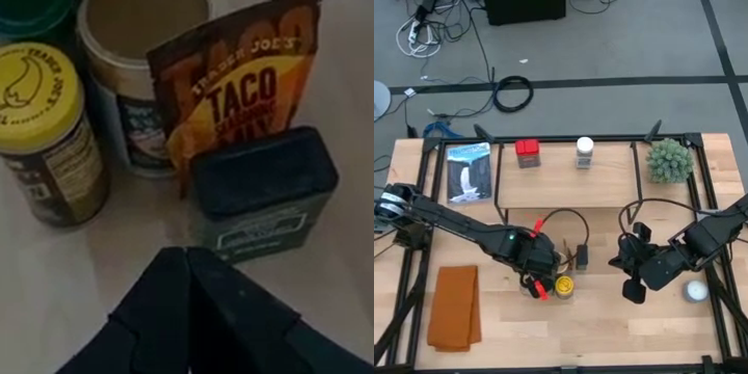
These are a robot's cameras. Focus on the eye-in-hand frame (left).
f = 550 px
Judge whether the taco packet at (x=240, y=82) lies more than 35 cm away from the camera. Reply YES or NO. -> NO
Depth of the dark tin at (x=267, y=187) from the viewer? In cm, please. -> 23
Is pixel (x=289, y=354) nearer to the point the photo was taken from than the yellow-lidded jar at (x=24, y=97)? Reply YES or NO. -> YES
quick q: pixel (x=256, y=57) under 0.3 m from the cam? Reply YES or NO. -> YES
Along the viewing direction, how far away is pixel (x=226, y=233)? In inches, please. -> 10
